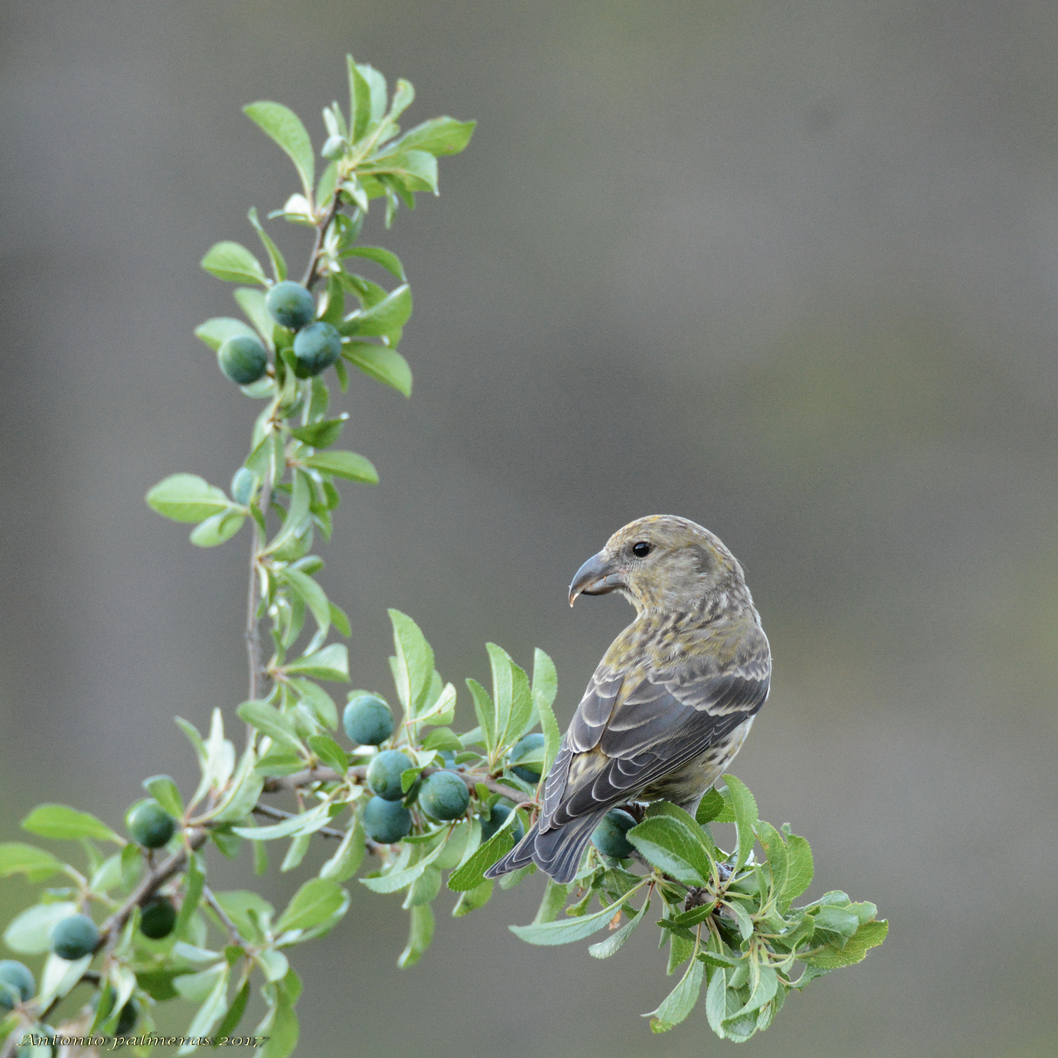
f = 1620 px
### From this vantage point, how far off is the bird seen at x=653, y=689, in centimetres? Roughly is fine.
roughly 62 cm

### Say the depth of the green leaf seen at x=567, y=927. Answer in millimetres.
roughly 475 mm

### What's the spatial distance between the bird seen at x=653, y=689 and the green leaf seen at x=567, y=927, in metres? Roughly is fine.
roughly 0.16 m

